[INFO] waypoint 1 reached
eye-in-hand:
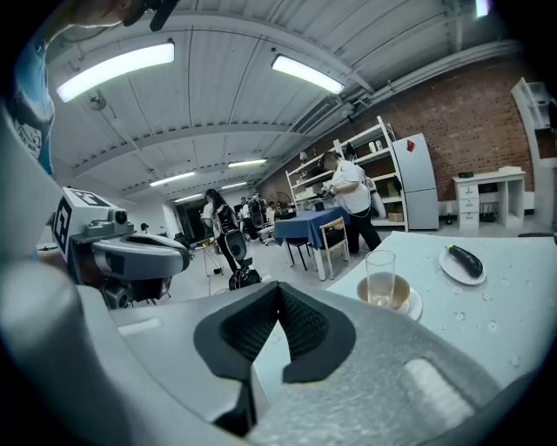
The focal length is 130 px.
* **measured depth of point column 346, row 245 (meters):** 1.56
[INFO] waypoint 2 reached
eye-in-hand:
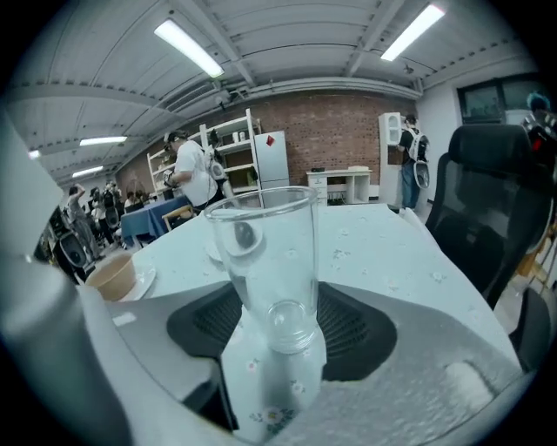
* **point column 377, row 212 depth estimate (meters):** 0.31
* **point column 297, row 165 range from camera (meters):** 2.68
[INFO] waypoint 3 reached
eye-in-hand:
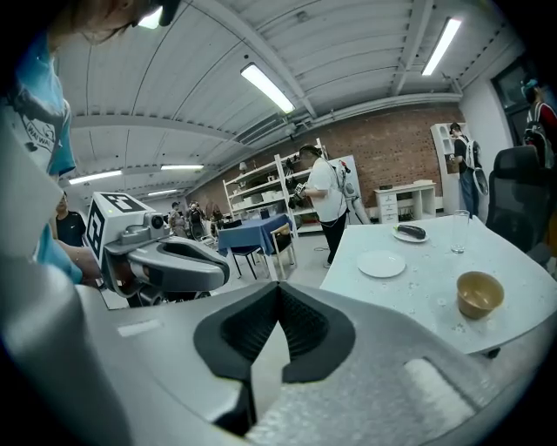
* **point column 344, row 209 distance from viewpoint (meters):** 1.28
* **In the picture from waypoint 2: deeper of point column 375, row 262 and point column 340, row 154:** point column 340, row 154
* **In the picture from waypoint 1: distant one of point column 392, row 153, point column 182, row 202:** point column 182, row 202
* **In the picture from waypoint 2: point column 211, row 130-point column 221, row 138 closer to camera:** point column 211, row 130
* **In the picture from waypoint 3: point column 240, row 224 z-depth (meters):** 1.81
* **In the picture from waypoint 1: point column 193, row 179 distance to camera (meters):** 4.13
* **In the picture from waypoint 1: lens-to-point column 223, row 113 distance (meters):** 1.87
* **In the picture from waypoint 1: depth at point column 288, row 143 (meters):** 3.86
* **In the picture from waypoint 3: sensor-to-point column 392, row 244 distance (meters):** 0.42
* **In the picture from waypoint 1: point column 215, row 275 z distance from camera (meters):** 2.44
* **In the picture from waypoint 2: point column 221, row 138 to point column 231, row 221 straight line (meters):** 3.33
